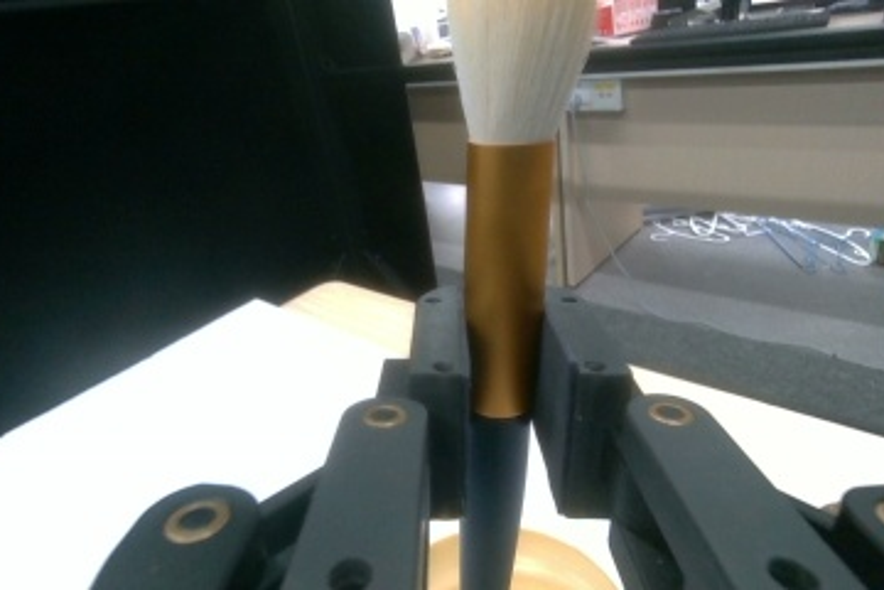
Lengthwise, the gold ferrule comes in at around 2 inches.
